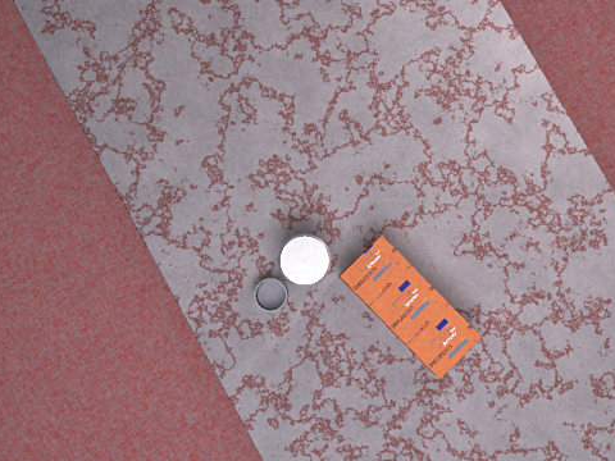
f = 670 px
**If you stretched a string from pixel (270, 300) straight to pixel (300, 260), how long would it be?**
129 mm

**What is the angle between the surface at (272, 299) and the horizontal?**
0 degrees

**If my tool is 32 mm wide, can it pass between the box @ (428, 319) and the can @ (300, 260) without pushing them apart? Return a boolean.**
false

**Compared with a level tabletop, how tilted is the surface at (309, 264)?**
0 degrees

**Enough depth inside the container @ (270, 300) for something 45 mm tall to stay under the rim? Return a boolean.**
false

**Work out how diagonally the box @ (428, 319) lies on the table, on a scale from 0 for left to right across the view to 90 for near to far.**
46 degrees

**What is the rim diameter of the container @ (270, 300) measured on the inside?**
44 mm

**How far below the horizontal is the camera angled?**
86 degrees

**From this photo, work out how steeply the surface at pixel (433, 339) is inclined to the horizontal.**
0 degrees

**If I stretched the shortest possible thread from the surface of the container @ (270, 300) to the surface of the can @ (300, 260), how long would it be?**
10 mm

